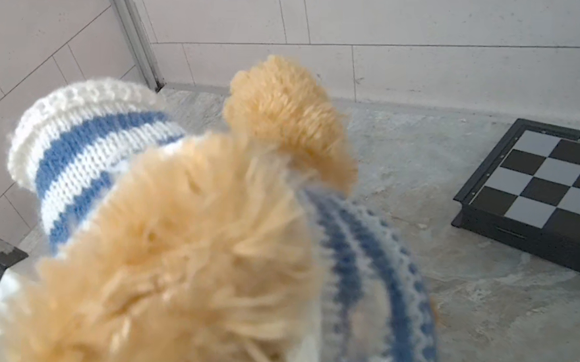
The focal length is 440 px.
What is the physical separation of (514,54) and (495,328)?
11.97 inches

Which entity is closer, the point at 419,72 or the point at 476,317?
the point at 476,317

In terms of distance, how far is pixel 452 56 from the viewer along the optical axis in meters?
0.650

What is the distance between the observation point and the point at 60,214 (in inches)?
3.06

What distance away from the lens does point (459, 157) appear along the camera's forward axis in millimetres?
611

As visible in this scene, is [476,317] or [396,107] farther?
[396,107]

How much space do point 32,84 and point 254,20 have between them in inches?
14.95

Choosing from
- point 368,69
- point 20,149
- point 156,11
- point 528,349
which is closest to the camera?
point 20,149

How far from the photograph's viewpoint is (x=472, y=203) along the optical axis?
514mm

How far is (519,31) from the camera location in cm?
60.2

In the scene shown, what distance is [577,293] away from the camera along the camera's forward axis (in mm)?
482

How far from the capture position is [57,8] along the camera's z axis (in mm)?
687

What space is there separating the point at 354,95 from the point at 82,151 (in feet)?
2.233

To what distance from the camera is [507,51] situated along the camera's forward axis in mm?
622

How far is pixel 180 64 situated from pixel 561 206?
1.982 ft

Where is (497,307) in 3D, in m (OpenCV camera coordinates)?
(0.169, 0.105, 0.479)

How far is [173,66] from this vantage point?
86.4 centimetres

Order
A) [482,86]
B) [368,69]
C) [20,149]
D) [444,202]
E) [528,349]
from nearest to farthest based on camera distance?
[20,149] → [528,349] → [444,202] → [482,86] → [368,69]

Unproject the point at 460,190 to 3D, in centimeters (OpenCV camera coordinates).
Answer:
(15.4, 1.0, 52.7)

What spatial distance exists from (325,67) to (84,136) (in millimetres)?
672

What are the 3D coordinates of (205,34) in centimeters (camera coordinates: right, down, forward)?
(-15.0, -23.9, 78.2)

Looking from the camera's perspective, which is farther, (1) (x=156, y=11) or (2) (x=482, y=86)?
(1) (x=156, y=11)

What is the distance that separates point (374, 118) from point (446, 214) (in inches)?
6.96
